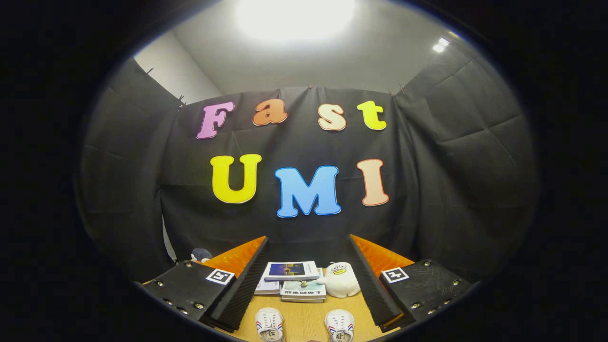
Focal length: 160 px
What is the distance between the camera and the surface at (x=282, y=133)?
91.4 centimetres
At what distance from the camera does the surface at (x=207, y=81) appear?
156.8 centimetres
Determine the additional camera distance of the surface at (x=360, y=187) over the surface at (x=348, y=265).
36.1 centimetres
